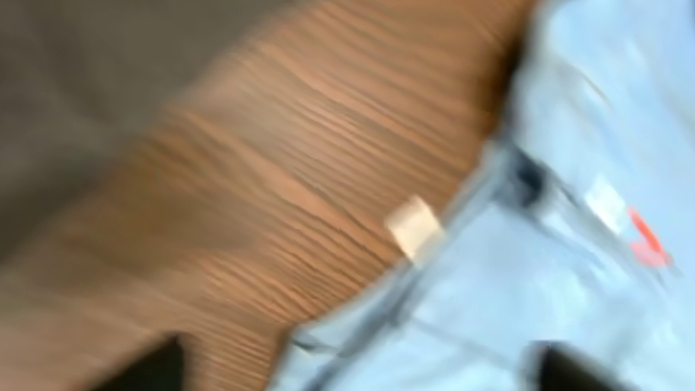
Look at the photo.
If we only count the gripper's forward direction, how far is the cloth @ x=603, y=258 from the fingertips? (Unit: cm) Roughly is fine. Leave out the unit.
22

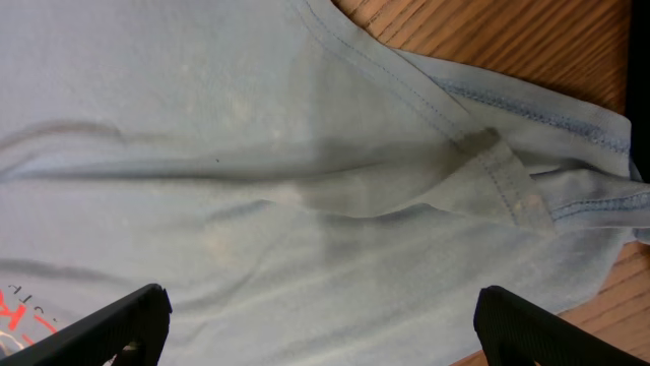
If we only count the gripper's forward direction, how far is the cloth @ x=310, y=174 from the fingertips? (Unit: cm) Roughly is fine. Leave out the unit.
11

